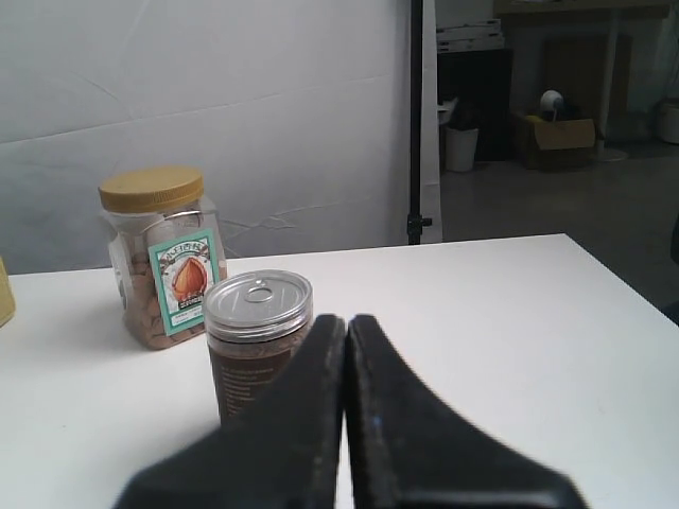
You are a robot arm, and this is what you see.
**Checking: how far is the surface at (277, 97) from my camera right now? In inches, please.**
I'd estimate 36.4 inches.

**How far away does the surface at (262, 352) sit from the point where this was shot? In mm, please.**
Approximately 342 millimetres.

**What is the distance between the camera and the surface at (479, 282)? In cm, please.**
Close to 63.8 centimetres.

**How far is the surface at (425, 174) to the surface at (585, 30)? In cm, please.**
Looks like 349.0 centimetres.

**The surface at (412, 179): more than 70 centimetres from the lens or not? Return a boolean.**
true

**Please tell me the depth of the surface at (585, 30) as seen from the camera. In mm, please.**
The camera is 3801 millimetres from the surface at (585, 30).

